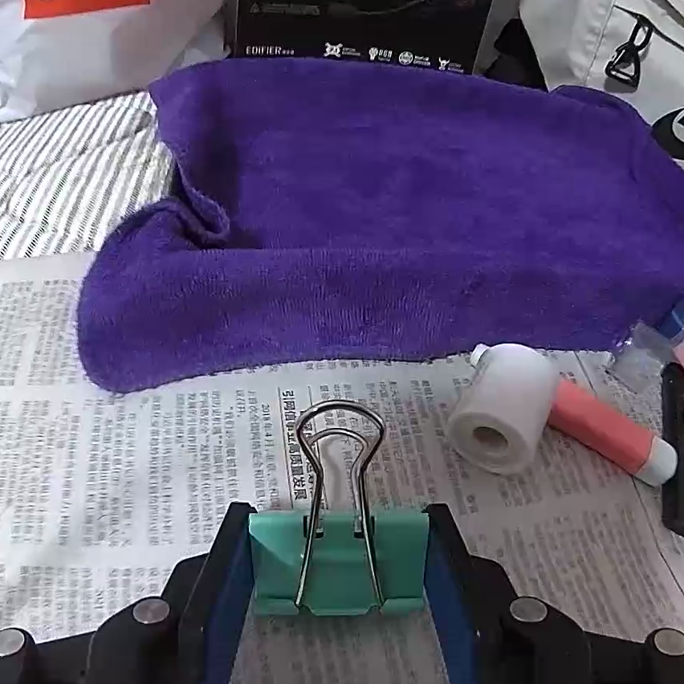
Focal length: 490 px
Filling the blank in 'the pink tube is to the ___ of the green binder clip', which word makes it true, right or left? Right
Suppose the pink tube gets nudged to the left in the picture; would it end up more centred? Yes
Suppose I rotate this shot 90° counterclockwise to make it portrait. Will the white tape roll sit higher or lower in the frame than the green binder clip? Higher
If this photo were mirrored left to right, would the white tape roll end up on the left half? Yes
